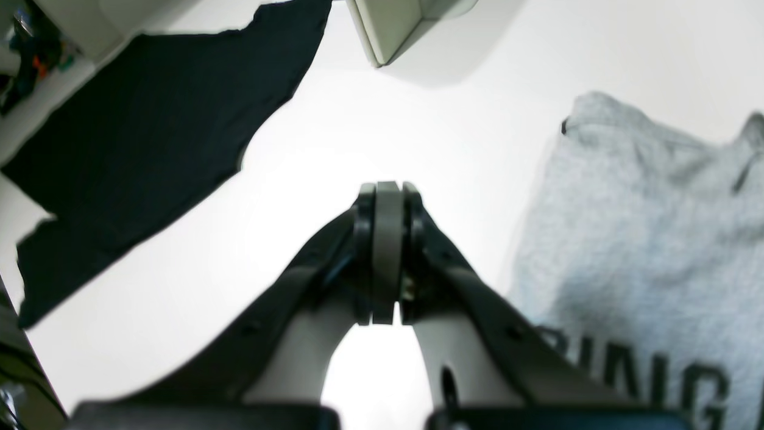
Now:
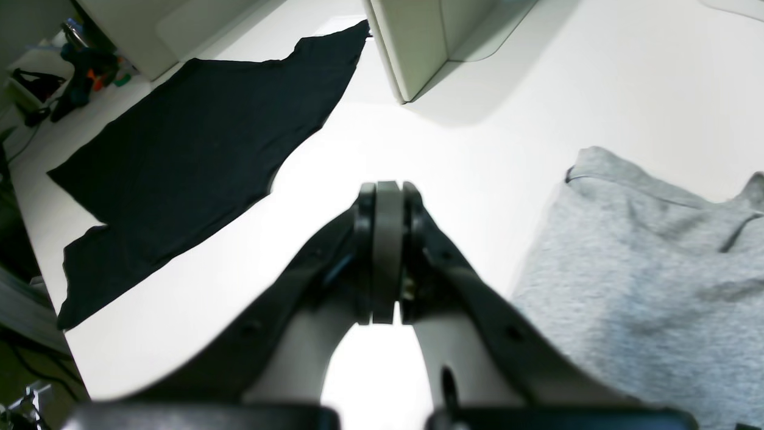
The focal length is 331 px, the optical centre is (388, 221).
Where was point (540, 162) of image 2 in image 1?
[530, 118]
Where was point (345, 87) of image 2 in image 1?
[314, 54]
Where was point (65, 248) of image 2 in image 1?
[17, 245]
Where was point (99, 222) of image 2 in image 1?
[48, 214]
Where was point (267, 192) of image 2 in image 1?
[238, 168]
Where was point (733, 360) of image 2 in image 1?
[757, 309]
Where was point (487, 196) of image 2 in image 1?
[476, 158]
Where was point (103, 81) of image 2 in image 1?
[47, 67]
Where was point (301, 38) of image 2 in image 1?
[260, 6]
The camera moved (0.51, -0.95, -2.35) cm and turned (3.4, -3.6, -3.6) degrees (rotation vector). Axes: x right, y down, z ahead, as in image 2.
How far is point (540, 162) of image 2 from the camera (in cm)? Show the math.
Match in image 1: (530, 118)
Lens distortion: small
Corrected for the turn = (530, 118) rotated by (-3.4, 3.6, 3.6) degrees = (559, 146)
Parallax in x = 559 − 540 = 19 px
Pixels from centre = 559 − 388 = 171 px
Depth = (focal length × move right − pixels from centre × move ahead) / parallax = (331 × 0.51 − 171 × (-2.35)) / 19 = (168.81 − (-401.85)) / 19 = 570.66 / 19 = 30.0 cm
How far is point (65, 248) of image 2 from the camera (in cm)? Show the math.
Match in image 1: (17, 245)
Lens distortion: too large to triangulate
Depth by eye ≈ 52.3 cm
